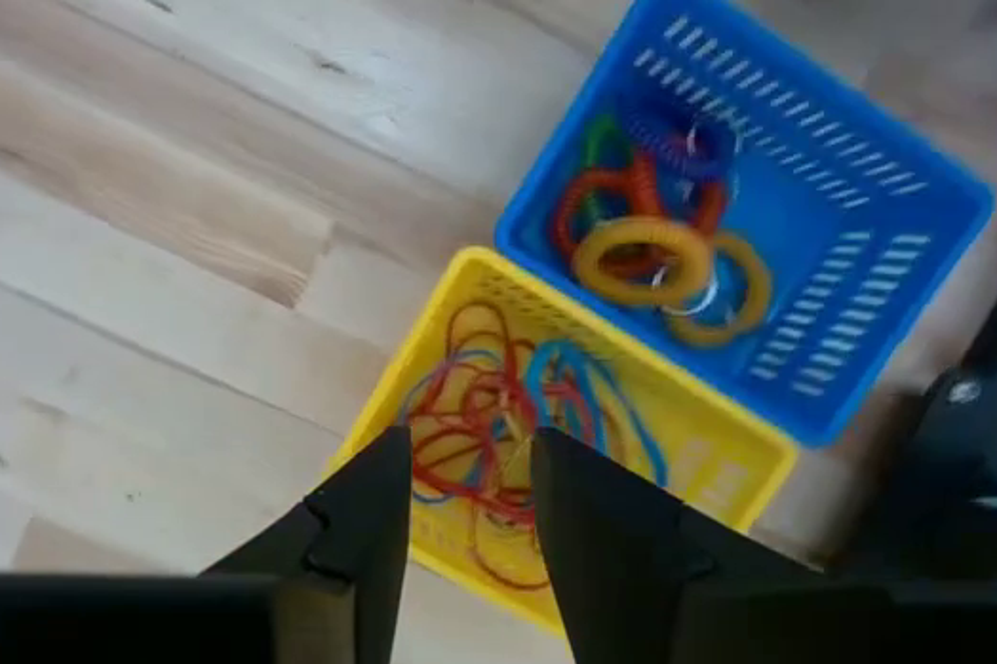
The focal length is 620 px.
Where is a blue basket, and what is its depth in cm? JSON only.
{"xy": [870, 286], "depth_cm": 25.0}
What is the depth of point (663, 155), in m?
0.251
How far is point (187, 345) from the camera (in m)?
0.280
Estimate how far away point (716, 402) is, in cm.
23.5
